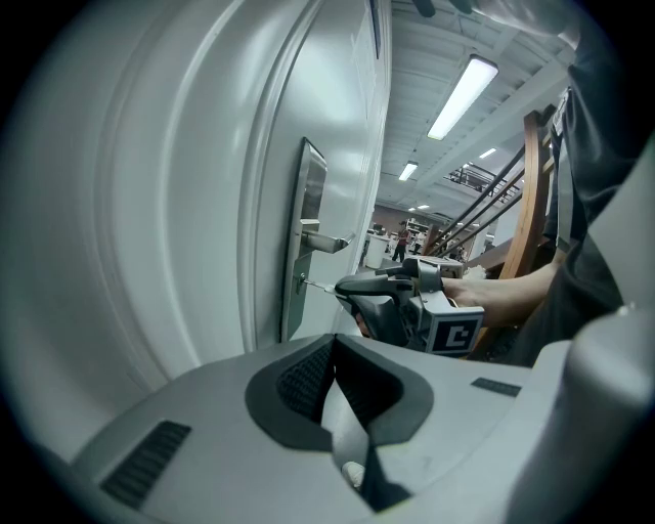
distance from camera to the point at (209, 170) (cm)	6.9
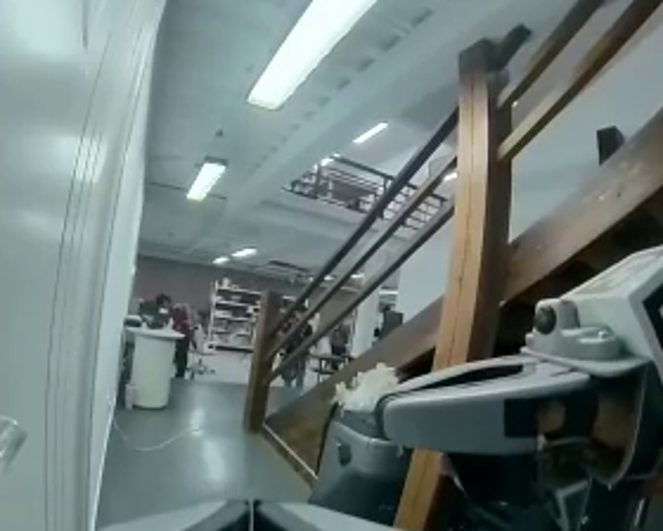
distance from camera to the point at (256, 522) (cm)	8.4
